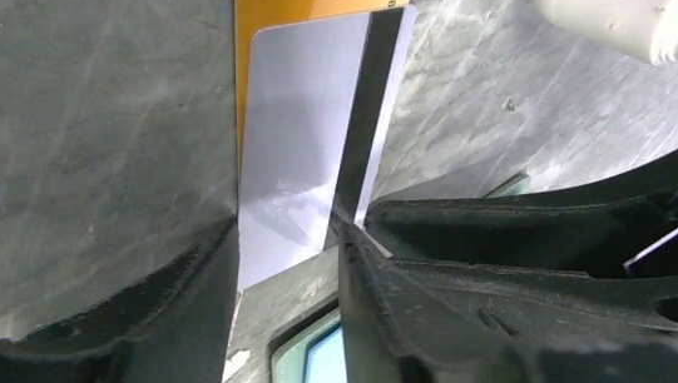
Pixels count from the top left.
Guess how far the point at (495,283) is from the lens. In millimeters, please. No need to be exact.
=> 155
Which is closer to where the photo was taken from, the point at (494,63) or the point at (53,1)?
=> point at (53,1)
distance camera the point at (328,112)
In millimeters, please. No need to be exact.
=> 150
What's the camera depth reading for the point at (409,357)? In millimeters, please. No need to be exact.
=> 66
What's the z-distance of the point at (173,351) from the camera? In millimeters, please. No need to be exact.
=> 94
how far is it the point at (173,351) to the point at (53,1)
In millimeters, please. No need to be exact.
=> 63
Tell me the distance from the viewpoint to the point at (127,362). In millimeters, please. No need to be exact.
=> 71
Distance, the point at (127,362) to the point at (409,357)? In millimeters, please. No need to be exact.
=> 37
